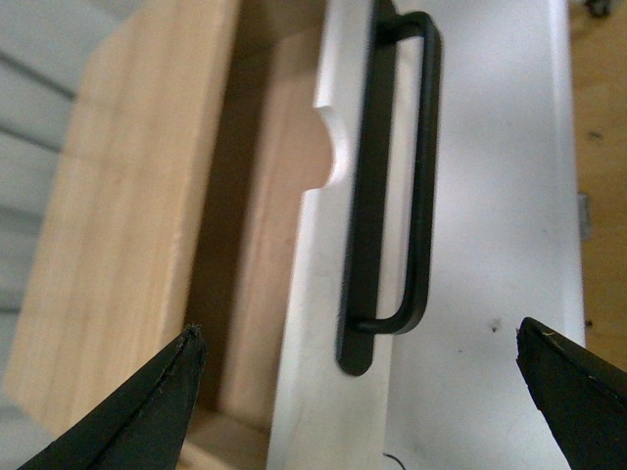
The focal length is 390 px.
<question>My fingers vs the handle near (421, 166): how far apart, left to right? (Unit: millimetres)</question>
<answer>Right: 41 mm.</answer>
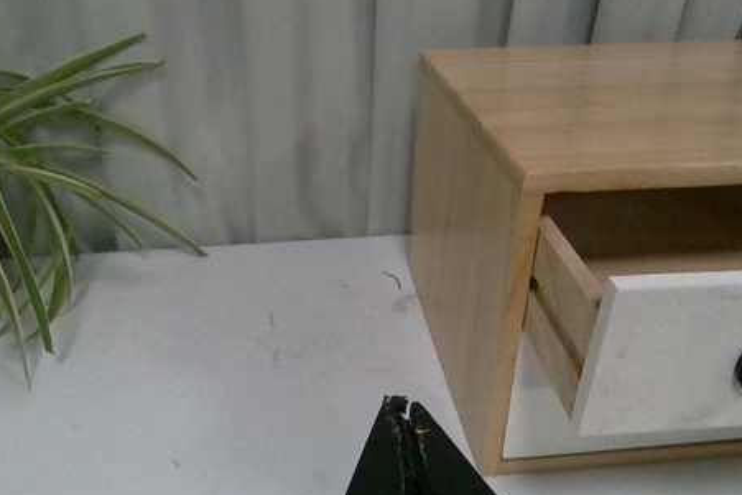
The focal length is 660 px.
<question>My fingers vs the drawer near (688, 354): how far apart, left to right? (Unit: millimetres)</question>
<answer>Right: 138 mm.</answer>
